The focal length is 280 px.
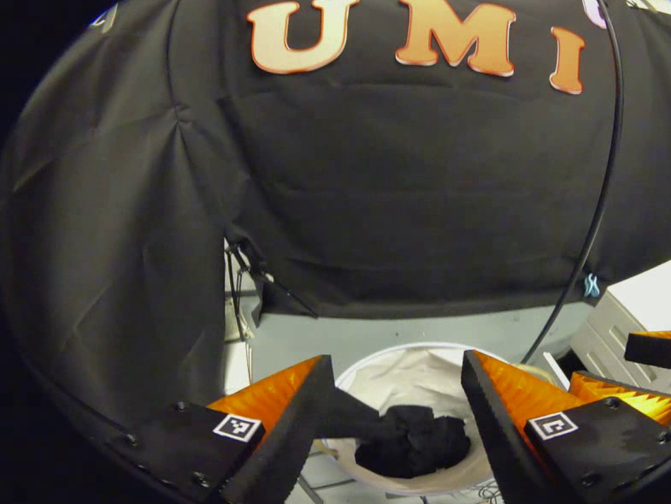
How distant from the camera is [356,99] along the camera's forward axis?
0.57 m

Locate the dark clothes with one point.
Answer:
(414, 441)

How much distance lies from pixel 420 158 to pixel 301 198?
1.160ft

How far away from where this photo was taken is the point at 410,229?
0.80 m

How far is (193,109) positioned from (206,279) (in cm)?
57.7

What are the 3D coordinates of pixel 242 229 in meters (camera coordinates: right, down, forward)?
(-0.304, -0.076, 0.849)

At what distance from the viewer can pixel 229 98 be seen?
0.64m

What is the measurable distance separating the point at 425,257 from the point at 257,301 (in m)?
0.66

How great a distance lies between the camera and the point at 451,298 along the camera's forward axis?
39.13 inches

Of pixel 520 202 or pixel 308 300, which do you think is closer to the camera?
pixel 520 202

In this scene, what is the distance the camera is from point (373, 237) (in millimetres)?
827

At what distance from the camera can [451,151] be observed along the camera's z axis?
2.051 ft

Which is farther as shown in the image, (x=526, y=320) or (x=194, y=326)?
(x=526, y=320)

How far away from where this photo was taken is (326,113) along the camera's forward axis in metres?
0.60

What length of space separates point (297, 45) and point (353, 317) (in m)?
1.05

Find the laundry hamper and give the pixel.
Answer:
[362,372]

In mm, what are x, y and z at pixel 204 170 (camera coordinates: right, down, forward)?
(-408, -264, 730)

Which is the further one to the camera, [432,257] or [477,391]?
[432,257]

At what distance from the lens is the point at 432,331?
3.200 ft
